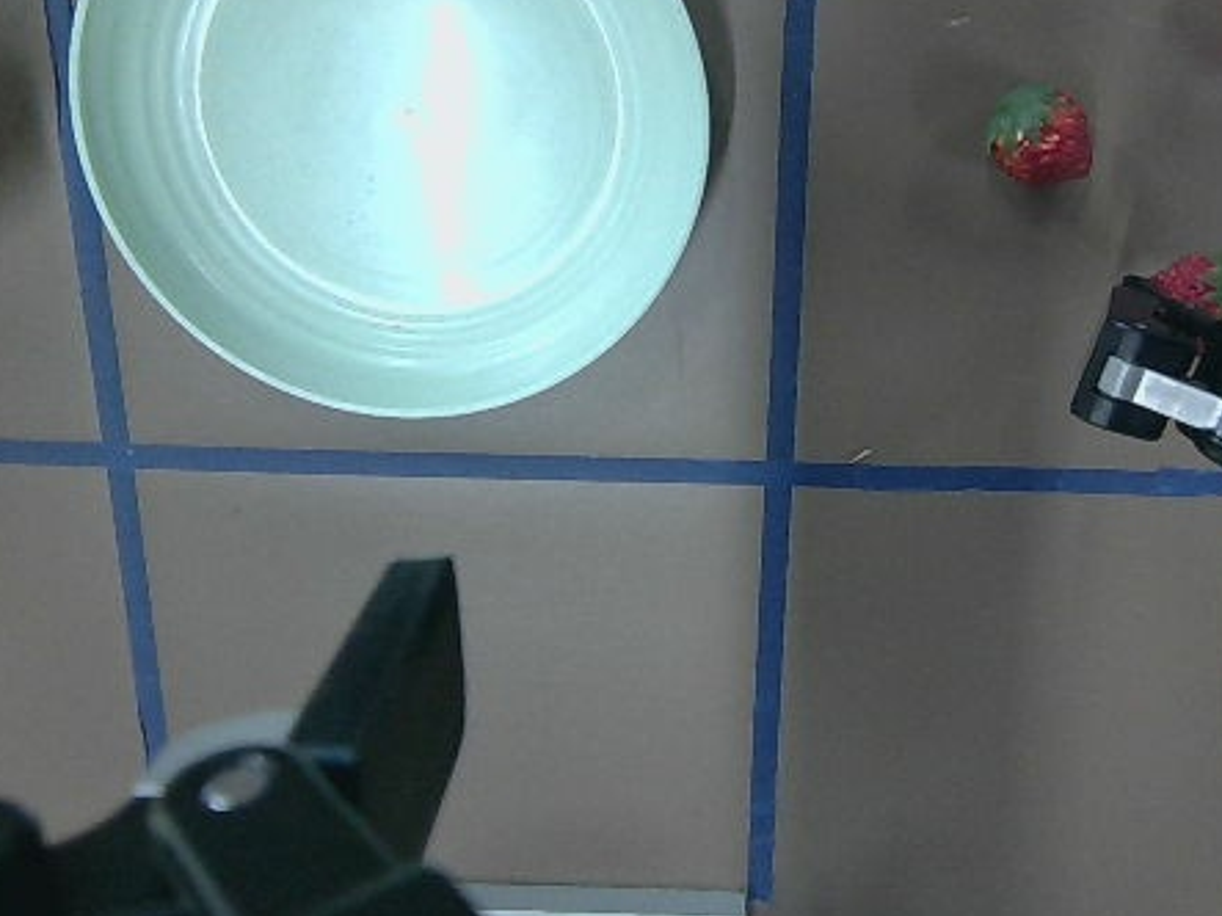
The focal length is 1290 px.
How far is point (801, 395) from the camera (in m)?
0.458
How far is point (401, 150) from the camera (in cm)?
42.5
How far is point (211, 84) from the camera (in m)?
0.416
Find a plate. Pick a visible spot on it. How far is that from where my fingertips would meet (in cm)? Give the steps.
Where the fingertips would meet: pixel (846, 580), depth ≈ 15.9 cm
Plate: pixel (390, 89), depth ≈ 41.9 cm
Forward = object depth - fingertip depth = 41.9 - 15.9 = 26.0 cm
Right of the fingertips ≈ -12.9 cm
Down from the fingertips ≈ -9.6 cm
Straight-line distance = √(forward² + right² + down²) = √(26.0² + (-12.9)² + (-9.6)²) = 30.6 cm
